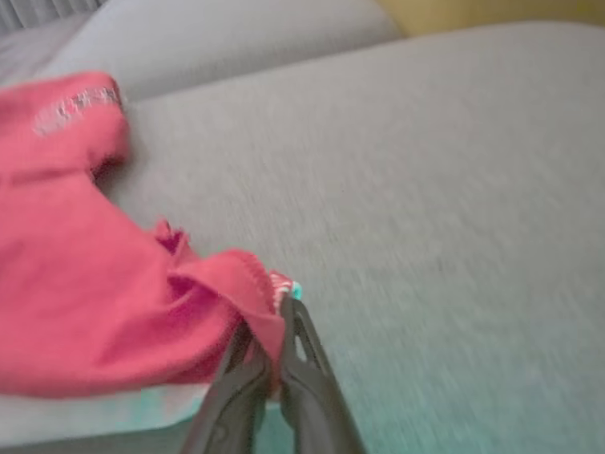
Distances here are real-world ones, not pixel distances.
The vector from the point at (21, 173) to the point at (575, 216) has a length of 25 centimetres.
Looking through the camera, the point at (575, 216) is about 18 centimetres away.
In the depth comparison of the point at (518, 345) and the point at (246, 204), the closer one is the point at (518, 345).
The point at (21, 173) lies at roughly 18 centimetres from the camera.
